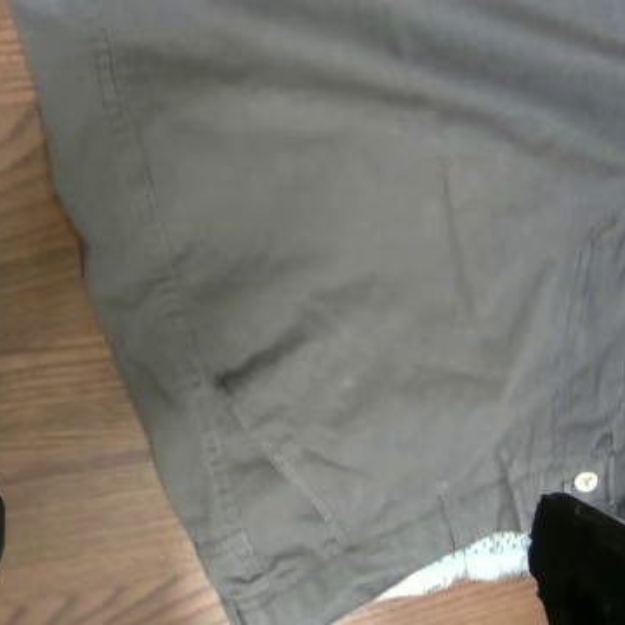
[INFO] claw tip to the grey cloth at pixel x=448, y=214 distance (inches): 10
